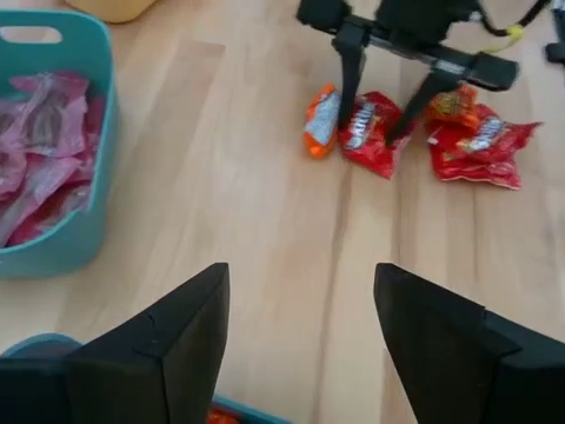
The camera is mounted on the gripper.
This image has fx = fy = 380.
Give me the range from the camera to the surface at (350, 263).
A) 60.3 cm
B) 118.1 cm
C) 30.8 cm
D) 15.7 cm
C)
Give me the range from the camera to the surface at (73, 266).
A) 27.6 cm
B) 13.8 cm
A)
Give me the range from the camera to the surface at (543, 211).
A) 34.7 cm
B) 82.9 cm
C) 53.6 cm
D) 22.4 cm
A)
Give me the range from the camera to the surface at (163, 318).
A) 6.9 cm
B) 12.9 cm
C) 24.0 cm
A)
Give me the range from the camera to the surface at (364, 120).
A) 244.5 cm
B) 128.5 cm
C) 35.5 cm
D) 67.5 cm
C)
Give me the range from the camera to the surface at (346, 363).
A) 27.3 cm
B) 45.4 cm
A)
